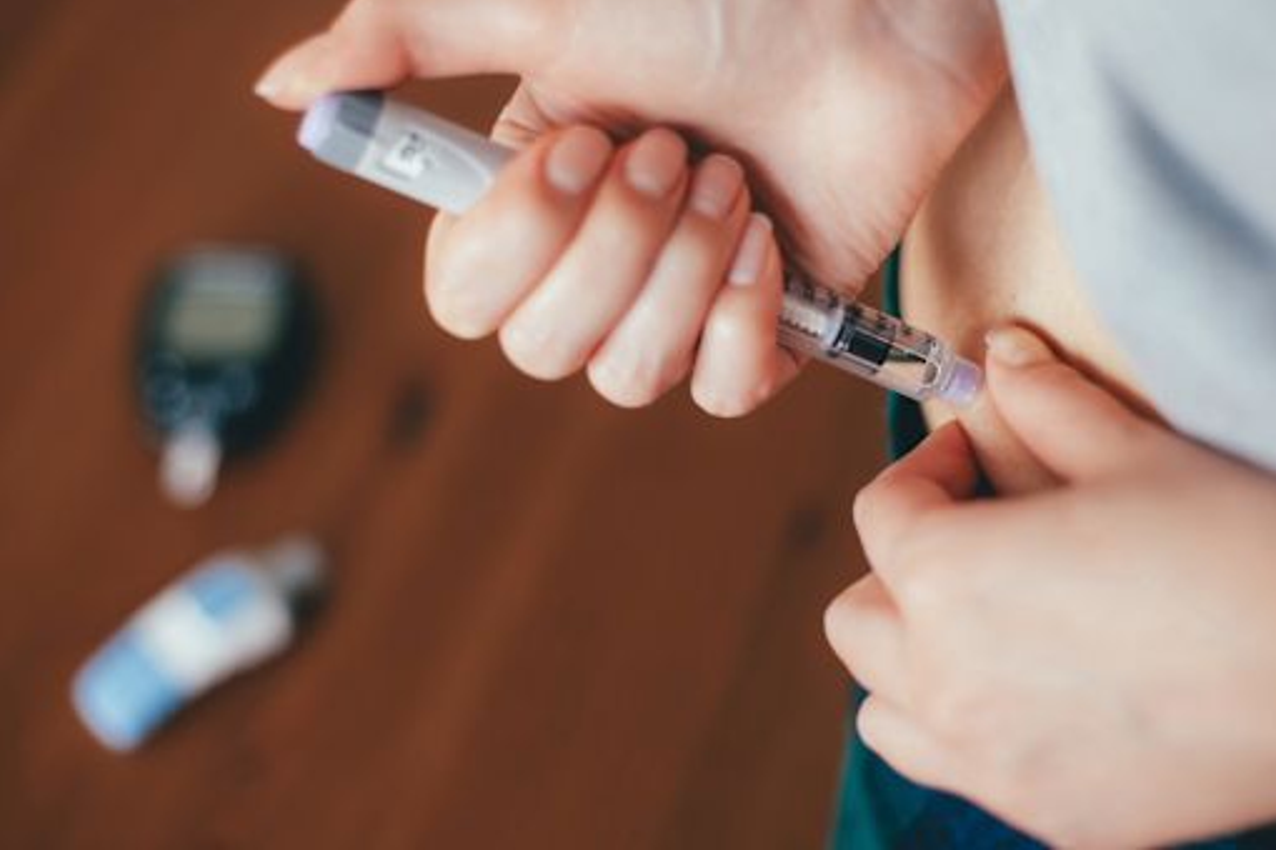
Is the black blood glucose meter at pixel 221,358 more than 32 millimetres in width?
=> Yes
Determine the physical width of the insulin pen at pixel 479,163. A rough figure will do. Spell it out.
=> Fourteen millimetres
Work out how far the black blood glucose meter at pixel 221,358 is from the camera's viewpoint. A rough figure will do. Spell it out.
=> Five hundred eighty-one millimetres
